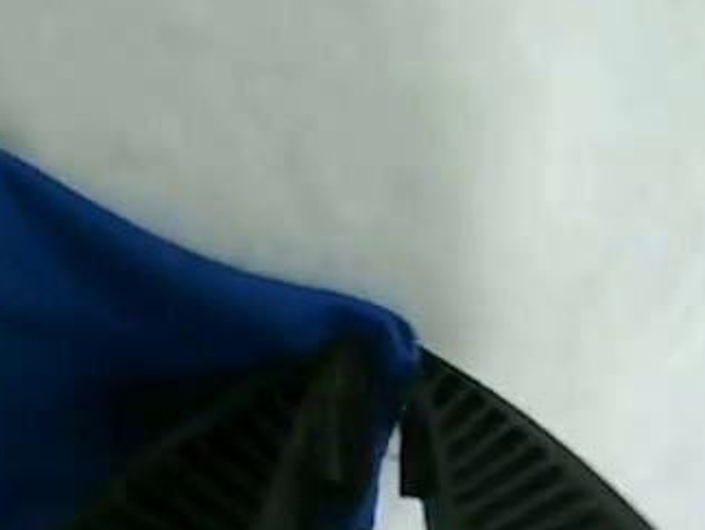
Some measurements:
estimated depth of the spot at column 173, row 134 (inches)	4.6
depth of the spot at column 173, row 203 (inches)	4.7
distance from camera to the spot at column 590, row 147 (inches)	4.5
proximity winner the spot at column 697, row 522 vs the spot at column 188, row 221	spot at column 188, row 221
